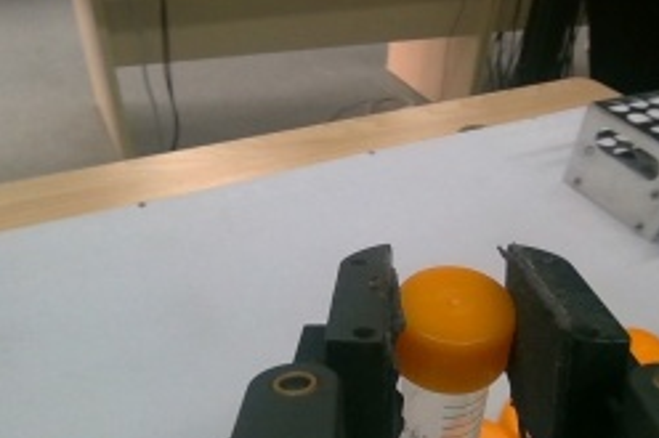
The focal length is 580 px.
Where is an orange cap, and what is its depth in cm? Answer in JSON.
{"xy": [458, 309], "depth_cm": 9.6}
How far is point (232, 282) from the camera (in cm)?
37.5
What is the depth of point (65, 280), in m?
0.361
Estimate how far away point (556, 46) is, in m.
1.577
